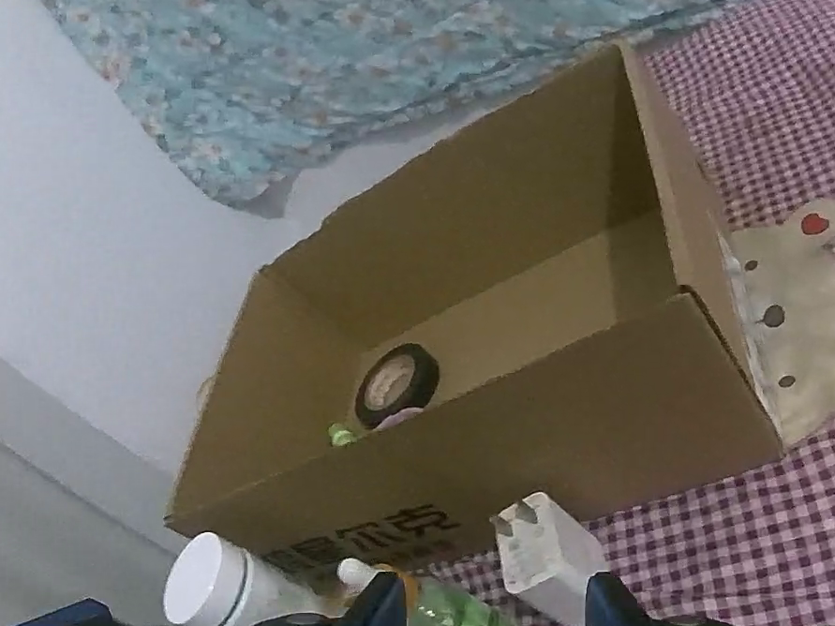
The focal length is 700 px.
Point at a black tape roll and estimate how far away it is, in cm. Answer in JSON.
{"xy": [396, 373], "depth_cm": 47.9}
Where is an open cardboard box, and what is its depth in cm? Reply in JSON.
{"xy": [502, 439], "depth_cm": 27.5}
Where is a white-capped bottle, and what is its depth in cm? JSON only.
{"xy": [212, 583], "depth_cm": 30.7}
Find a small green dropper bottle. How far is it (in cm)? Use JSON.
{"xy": [462, 623], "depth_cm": 29.1}
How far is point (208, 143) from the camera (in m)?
1.100
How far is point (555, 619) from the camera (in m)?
0.291
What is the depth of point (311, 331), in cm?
50.5
